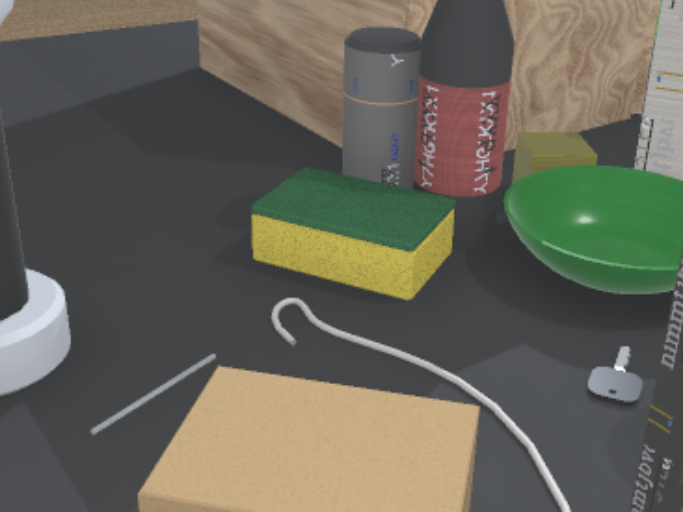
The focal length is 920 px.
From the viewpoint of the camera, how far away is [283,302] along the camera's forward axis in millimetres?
555

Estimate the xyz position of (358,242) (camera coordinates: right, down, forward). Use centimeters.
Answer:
(1.0, -0.8, 56.1)

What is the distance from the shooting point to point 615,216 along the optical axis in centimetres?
64.6

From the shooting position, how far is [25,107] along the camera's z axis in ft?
2.824

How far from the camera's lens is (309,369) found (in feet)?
1.644

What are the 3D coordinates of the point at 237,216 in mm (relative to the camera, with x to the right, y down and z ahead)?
(-75, -28, 664)

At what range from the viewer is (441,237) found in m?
0.591

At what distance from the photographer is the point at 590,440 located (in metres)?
0.451

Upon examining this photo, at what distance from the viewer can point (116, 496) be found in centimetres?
41.6

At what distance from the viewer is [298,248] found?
58.4 cm

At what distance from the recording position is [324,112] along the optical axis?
31.22 inches
